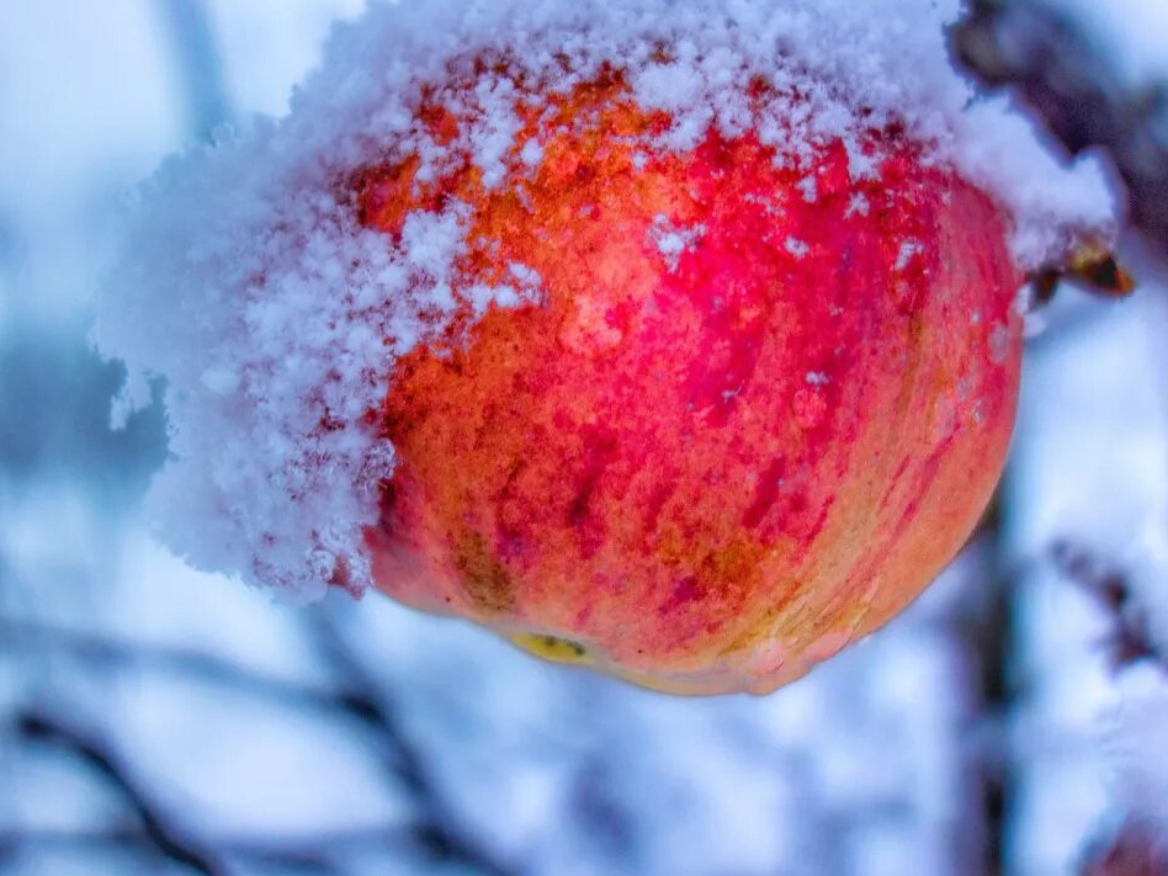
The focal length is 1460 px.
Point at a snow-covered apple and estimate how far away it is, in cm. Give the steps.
Pixel: (610, 291)
Edge pixels: (137, 393), (1099, 180)
Size in pixels = sqrt((1099 - 137)**2 + (393 - 180)**2) = 985 px
Physical size ~ 10.2 cm
Distance = focal length * physical size / size in pixels = 1460 * 10.2 / 985 = 15.1 cm
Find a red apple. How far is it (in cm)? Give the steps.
Pixel: (694, 388)
Edge pixels: (399, 455), (1015, 323)
Size in pixels = sqrt((1015 - 399)**2 + (455 - 323)**2) = 630 px
Physical size ~ 6.4 cm
Distance = focal length * physical size / size in pixels = 1460 * 6.4 / 630 = 14.8 cm
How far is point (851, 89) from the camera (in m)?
0.153
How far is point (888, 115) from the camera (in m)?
0.155
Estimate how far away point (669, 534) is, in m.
0.148
